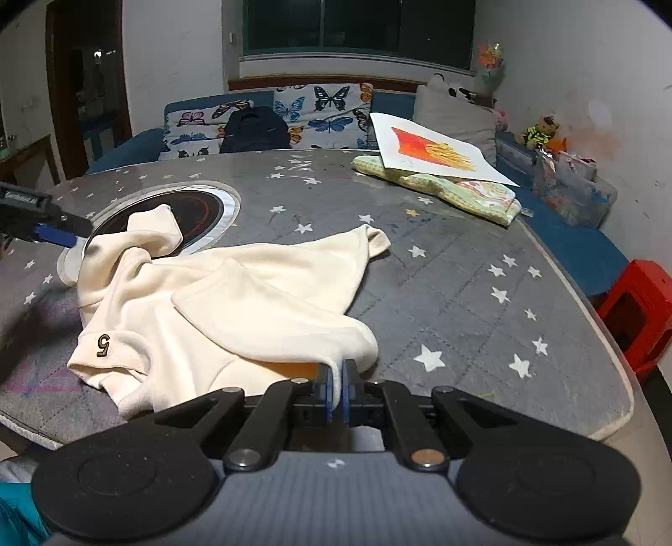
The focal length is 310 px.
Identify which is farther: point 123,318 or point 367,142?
point 367,142

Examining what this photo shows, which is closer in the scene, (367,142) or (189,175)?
(189,175)

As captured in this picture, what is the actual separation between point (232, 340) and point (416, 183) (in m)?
0.43

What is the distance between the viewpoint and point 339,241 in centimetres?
34.5

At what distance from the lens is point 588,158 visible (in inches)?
45.80

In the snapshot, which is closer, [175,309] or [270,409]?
[270,409]

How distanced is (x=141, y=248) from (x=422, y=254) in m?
0.33

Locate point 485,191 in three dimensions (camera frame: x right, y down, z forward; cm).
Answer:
(27.0, -17.9, 49.9)

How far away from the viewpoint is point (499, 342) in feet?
0.86

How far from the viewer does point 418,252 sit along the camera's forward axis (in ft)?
1.20

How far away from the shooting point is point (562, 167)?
3.708 feet

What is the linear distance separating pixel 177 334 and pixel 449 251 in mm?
319

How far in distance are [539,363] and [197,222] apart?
0.46 metres

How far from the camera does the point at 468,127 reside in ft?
5.56

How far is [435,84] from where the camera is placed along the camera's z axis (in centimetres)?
174.6

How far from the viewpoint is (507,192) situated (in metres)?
0.51

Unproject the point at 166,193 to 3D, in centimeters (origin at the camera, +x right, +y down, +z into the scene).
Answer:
(-31.9, -18.3, 50.7)

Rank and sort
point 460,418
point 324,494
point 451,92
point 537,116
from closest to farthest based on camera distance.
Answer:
point 324,494
point 460,418
point 537,116
point 451,92

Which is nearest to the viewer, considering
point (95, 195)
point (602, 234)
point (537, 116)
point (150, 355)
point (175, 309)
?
point (150, 355)

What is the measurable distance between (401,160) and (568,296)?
36.3cm

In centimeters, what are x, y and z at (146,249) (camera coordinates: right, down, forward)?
(-22.3, -4.9, 31.8)

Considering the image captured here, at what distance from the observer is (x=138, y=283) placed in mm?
256

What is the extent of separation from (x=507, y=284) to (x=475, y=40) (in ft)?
9.90
